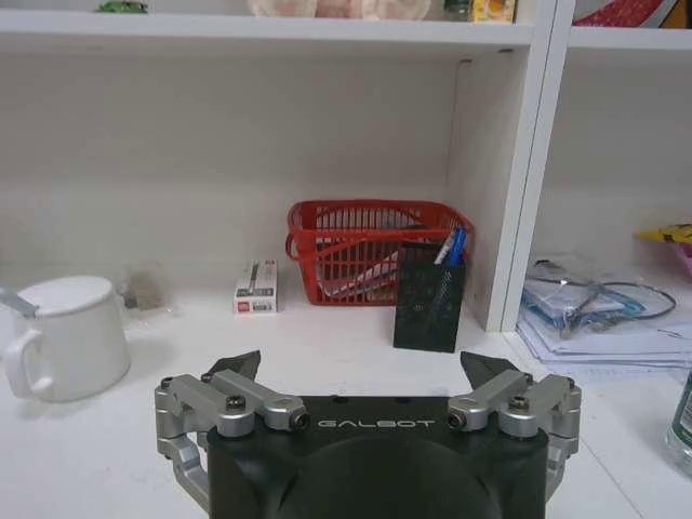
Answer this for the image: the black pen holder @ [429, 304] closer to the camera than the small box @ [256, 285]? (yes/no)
Yes

